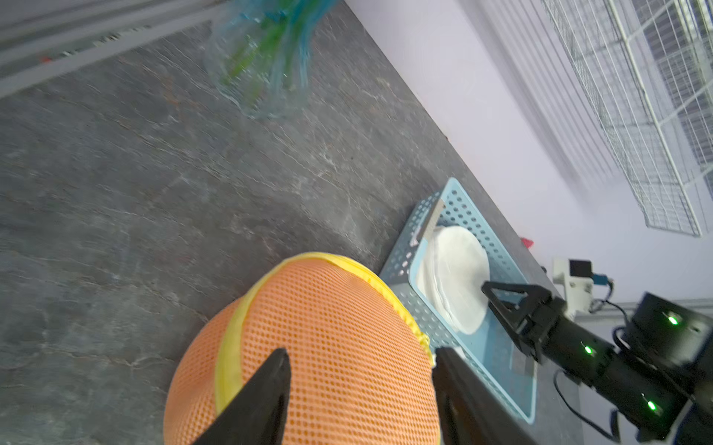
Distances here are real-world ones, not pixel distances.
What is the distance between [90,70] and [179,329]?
0.234 meters

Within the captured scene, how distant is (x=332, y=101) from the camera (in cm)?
40.3

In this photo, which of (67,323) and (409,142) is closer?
(67,323)

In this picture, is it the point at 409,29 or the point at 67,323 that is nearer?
the point at 67,323

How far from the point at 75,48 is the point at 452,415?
380mm

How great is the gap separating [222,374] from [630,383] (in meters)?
0.384

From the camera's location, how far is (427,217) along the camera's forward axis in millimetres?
347

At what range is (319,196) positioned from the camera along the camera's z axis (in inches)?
13.36

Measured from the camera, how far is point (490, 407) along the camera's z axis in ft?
0.218

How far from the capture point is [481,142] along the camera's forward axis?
59.4 cm

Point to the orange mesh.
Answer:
(328,347)

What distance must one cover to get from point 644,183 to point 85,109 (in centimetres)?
71.6

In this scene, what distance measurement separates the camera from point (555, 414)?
57.0 centimetres

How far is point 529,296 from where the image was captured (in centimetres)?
33.7

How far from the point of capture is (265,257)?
0.902 ft

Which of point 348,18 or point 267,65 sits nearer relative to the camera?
point 267,65

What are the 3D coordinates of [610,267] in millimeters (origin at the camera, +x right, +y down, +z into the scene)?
(683, 123, 681)

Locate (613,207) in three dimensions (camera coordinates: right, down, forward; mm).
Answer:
(587, -26, 579)
